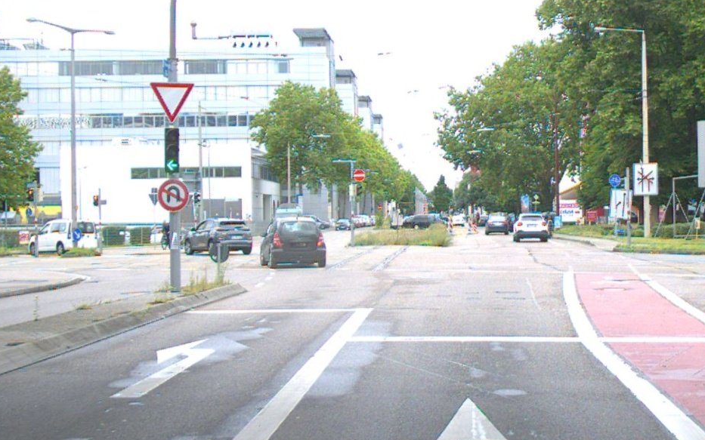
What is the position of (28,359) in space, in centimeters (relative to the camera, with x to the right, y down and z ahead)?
(-338, 140, 1327)

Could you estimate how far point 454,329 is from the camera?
16.8 metres

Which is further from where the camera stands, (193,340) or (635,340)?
(193,340)

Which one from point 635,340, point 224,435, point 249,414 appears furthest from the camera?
point 635,340

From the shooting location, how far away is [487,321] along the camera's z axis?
18.0 metres

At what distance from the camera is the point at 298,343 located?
15.5m

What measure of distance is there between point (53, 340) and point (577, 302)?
34.0ft

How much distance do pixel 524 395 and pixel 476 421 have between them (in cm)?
128

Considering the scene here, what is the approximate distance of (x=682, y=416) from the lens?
9416 millimetres

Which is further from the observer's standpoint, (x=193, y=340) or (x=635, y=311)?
(x=635, y=311)

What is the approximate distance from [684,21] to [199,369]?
2765 inches

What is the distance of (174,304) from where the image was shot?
20.3 metres

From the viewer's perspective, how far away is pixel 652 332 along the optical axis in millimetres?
16200

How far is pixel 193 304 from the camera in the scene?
21.6 meters

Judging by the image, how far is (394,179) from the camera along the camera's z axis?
212ft

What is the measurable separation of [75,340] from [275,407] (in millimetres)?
5599

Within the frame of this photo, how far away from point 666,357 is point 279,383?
14.6 ft

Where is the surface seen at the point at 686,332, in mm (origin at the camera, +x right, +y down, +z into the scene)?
(4483, 1449, 16072)

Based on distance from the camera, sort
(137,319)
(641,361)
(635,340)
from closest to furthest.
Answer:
(641,361) < (635,340) < (137,319)

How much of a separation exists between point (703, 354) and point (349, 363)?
405 centimetres

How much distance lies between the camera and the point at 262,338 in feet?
52.6

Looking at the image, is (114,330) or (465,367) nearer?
(465,367)

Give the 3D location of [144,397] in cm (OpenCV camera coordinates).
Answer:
(-182, 150, 1106)
